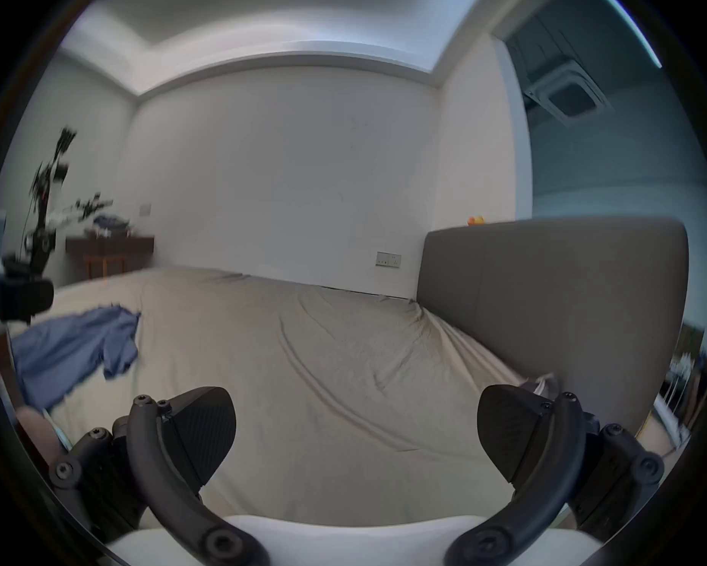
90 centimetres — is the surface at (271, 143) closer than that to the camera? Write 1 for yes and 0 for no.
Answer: 0
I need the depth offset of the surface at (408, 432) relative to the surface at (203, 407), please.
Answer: Looks like 25.4 centimetres.
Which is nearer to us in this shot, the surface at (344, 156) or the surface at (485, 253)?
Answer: The surface at (485, 253) is the nearer one.
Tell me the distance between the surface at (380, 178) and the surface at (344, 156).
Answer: Straight line: 30.8 centimetres.
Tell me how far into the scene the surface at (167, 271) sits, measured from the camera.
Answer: 112.3 centimetres, roughly.
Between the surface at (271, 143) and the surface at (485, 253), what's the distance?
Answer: Looks like 154.4 centimetres.
